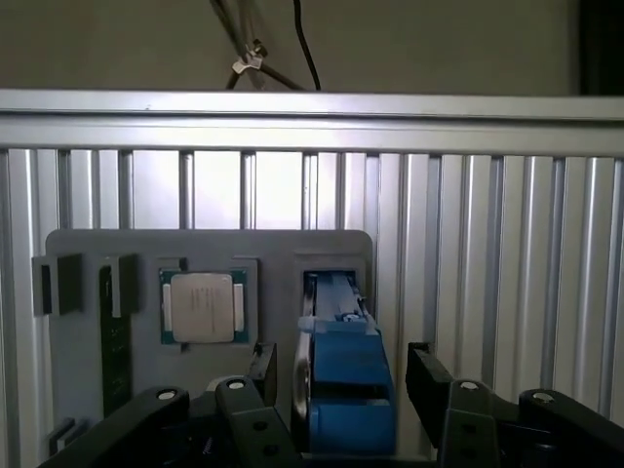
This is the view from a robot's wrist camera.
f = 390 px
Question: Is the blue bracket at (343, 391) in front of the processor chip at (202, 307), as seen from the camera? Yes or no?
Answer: yes

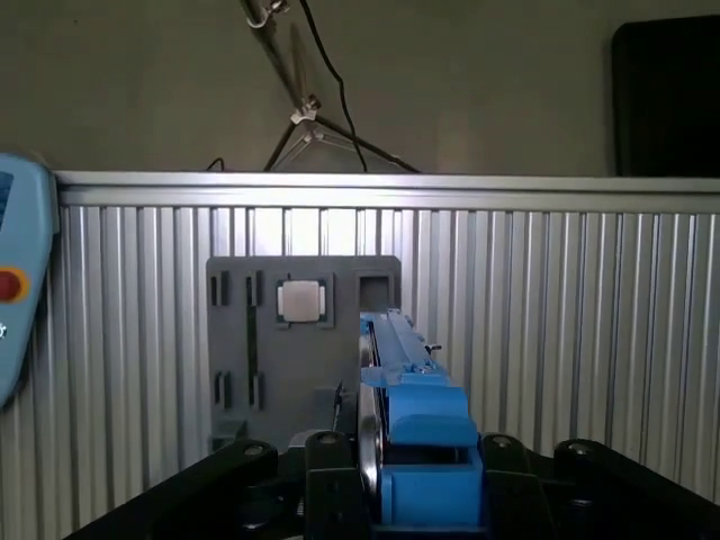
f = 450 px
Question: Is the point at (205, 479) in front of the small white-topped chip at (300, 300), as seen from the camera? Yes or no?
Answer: yes

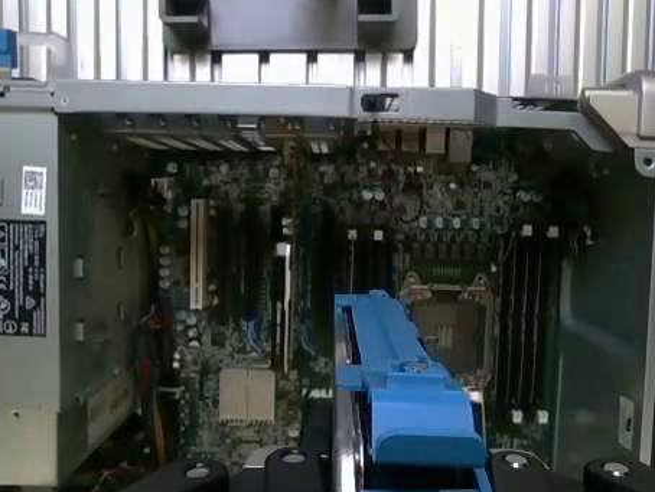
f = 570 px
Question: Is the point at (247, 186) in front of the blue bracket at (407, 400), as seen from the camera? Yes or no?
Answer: no

